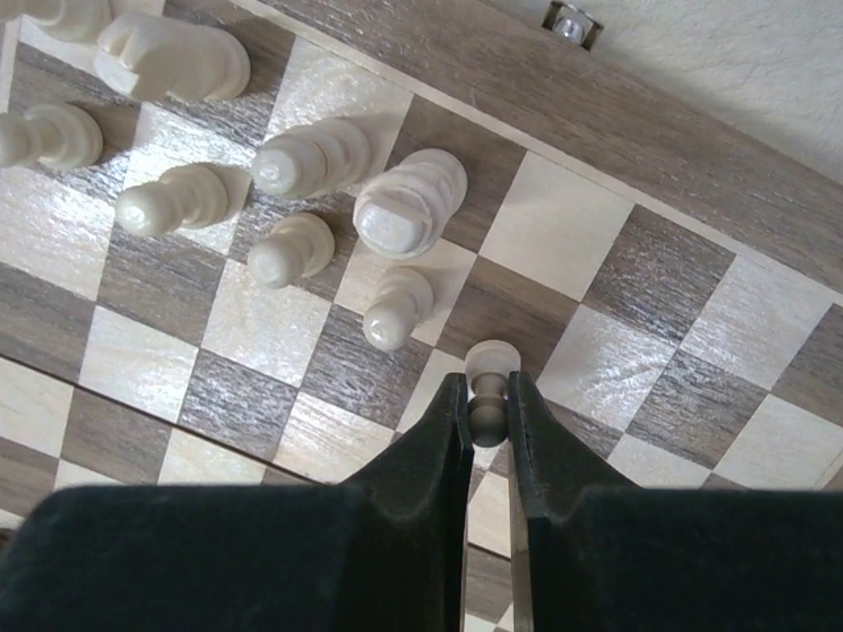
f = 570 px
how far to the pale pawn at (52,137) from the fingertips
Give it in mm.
119

